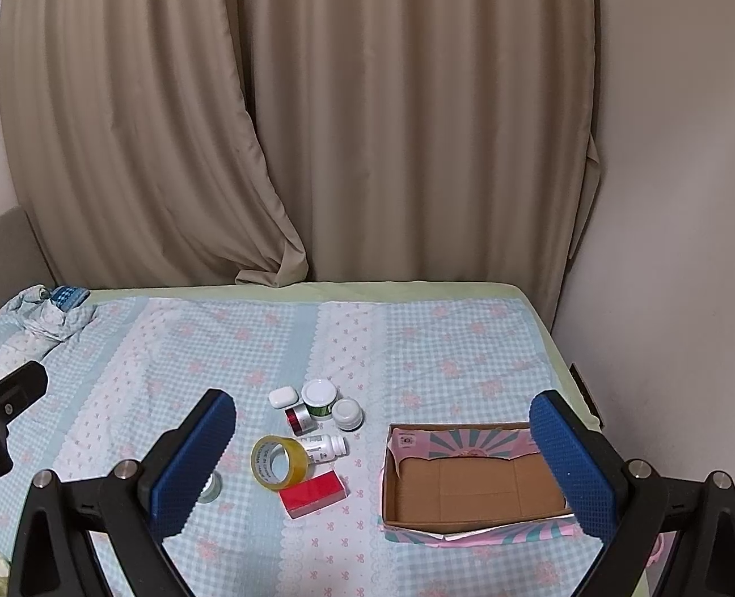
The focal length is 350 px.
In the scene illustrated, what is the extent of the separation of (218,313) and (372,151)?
614 mm

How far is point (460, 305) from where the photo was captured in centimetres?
90.2

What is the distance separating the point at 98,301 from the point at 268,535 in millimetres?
1047

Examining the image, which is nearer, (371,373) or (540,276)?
(371,373)

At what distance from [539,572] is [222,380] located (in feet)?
2.397

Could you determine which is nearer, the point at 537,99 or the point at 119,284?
the point at 537,99

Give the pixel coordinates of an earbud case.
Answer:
[282, 396]

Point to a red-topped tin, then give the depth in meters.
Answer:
(299, 419), 0.607 meters

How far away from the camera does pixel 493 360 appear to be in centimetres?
73.5

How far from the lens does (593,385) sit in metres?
0.803

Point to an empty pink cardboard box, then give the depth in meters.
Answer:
[472,480], 0.514 meters

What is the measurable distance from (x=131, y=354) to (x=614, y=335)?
50.11 inches

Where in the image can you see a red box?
(313, 492)

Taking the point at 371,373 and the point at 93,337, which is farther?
the point at 93,337

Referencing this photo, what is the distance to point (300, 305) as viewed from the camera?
927 millimetres

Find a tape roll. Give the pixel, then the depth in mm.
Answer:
(279, 461), 571 mm

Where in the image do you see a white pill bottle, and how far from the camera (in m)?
[326, 447], 0.561 m

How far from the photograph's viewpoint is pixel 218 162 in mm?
837

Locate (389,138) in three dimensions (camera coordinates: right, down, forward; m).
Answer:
(0.056, -0.416, 0.836)

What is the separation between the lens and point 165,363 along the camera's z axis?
763 mm

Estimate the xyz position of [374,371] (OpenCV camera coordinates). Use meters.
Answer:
(0.015, 0.158, 0.744)

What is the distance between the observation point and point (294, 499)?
48.1 centimetres

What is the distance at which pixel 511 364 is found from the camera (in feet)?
2.353
